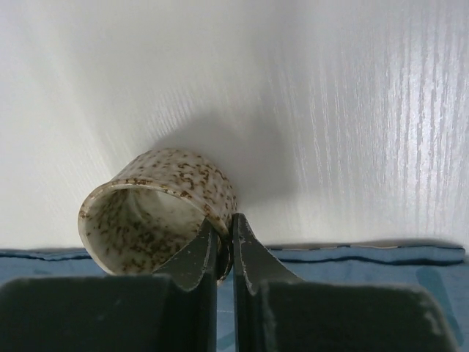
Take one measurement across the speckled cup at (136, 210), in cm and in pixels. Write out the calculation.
Real size ≈ 6.6 cm
Opposite edges: (81, 208), (231, 215)
Size in the image = sqrt((231 - 81)^2 + (215 - 208)^2) = 150 px
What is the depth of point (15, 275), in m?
0.27
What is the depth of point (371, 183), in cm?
13.0
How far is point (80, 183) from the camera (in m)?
0.18
